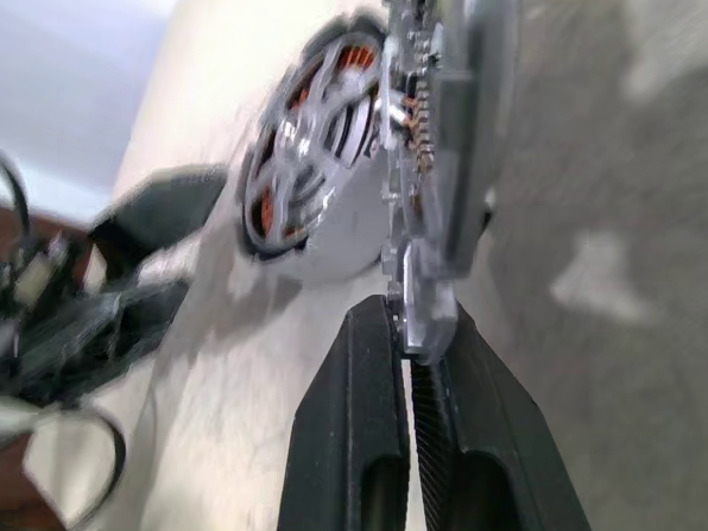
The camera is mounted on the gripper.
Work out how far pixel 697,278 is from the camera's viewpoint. 90mm, roughly.
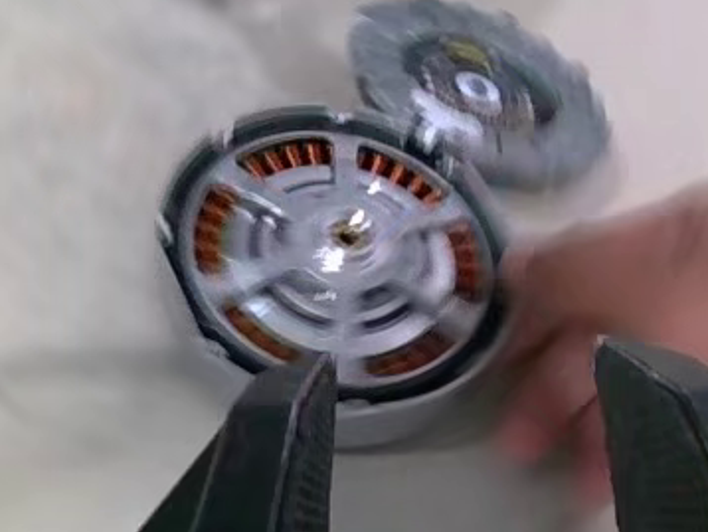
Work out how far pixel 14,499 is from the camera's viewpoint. 152mm, roughly.
